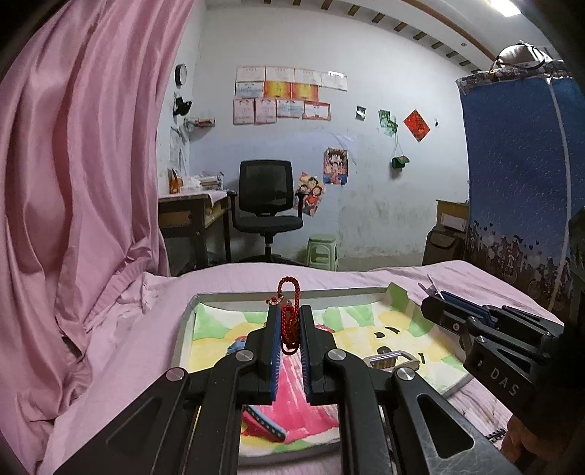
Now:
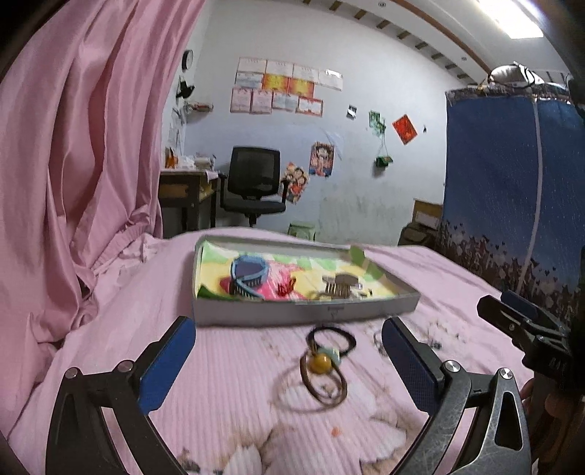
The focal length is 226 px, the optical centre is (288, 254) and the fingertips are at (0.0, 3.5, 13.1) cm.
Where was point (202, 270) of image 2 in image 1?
[194, 352]
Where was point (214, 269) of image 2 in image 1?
[210, 348]
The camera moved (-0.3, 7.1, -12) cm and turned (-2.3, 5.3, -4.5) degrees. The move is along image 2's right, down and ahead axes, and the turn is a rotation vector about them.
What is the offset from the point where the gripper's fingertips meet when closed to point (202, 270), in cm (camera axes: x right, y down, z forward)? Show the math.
Same point in image 1: (194, 352)
Lens distortion: too large to triangulate
Estimated depth ≈ 33.5 cm
Right of the camera ≈ -13.4 cm
Down from the camera ≈ 2.4 cm
Offset = (right, down, depth) - fingertips = (-13.4, 2.4, 33.5) - (0.0, 3.5, 13.1) = (-13.4, -1.1, 20.4) cm
Between the fingers? no
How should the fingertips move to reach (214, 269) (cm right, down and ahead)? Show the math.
Same point in image 1: (210, 348)
Lens distortion: too large to triangulate
Estimated depth ≈ 35.1 cm
Right of the camera ≈ -12.0 cm
Down from the camera ≈ 2.3 cm
Offset = (right, down, depth) - fingertips = (-12.0, 2.3, 35.1) - (0.0, 3.5, 13.1) = (-12.0, -1.2, 22.0) cm
Between the fingers? no
